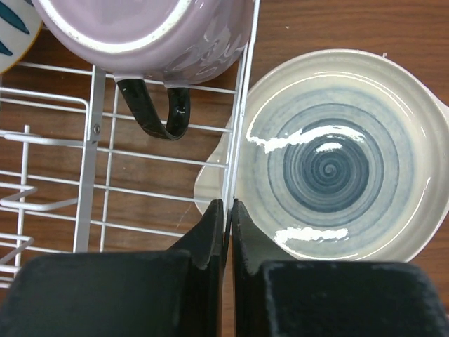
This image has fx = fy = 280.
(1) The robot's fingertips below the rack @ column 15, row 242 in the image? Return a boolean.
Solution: False.
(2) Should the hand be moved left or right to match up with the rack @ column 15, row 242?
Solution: Left, that's it.
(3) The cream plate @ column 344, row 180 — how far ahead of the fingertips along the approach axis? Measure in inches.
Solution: 2.4 inches along the approach axis.
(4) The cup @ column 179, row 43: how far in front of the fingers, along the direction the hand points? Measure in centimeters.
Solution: Estimated 2.5 centimeters.
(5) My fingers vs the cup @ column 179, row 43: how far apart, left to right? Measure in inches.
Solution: My estimate is 0.7 inches left.
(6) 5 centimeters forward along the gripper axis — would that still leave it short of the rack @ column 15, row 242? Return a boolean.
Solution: false
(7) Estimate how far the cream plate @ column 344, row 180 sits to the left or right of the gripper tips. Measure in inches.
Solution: 3.8 inches right to line up with the cream plate @ column 344, row 180.
